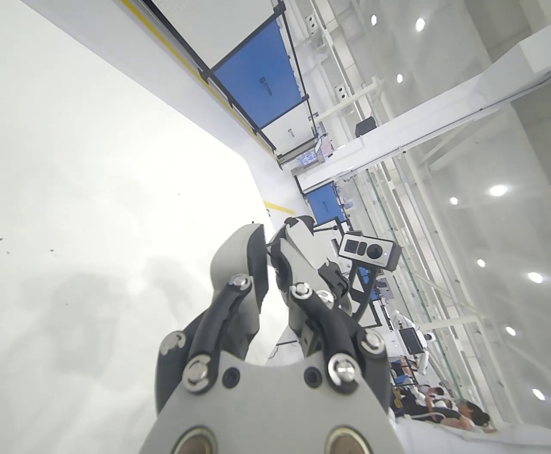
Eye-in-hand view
(1) What's the distance to the surface at (385,219) from the camera position in m? Roughly is fine. Just the number.
Solution: 4.5
(2) How far back from the lens is the surface at (484,334) in m? Roughly is fine. Just the number.
Solution: 3.3
(3) Say the depth of the surface at (356,150). [m] Roughly is fine. Just the number.
Solution: 2.9
(4) How far away from the viewer does the surface at (214,12) sit in m? Roughly is fine. Just the number.
Solution: 1.5
(5) Which one is more in the foreground, the surface at (61,345) or the surface at (233,204)?
Solution: surface at (61,345)
(6) distance from camera to the surface at (168,178) in m? Roughly is fine. Just the number.
Solution: 0.4
(7) The surface at (61,345) from the surface at (233,204), distance in m? Roughly is fine. Just the number.
Solution: 0.4
